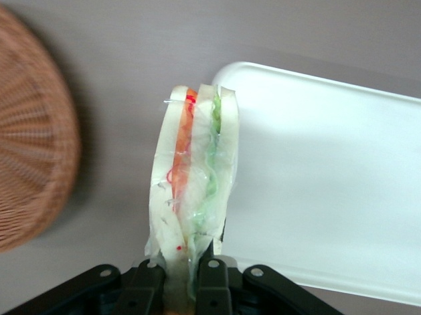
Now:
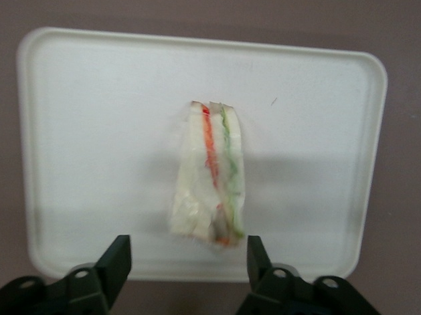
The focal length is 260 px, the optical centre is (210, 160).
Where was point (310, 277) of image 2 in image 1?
[407, 299]
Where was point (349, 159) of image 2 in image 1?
out of view
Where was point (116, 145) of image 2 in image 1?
[273, 167]
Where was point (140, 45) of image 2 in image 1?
[318, 84]
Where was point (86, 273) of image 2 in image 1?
on the gripper
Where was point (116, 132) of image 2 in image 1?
[276, 156]
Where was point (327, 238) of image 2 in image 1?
out of view
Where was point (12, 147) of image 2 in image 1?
hidden
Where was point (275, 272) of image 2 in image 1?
on the gripper
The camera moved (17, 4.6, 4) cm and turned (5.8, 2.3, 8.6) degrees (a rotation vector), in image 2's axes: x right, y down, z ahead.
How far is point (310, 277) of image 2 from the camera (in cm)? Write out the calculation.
Match in image 1: (407, 299)
Lens distortion: small
Corrected for the turn = (407, 299) rotated by (-5.8, -2.3, -8.6) degrees = (422, 298)
Shift in x = 422 − 310 = 112 px
Pixels from centre = 422 − 210 = 212 px
Depth = (focal length × move right − pixels from centre × move ahead) / shift = (260 × 17 − 212 × 4) / 112 = (4420 − 848) / 112 = 3572 / 112 = 31.9 cm
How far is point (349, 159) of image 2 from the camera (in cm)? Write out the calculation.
Match in image 1: out of view, so can't triangulate
Estimated depth ≈ 29.9 cm
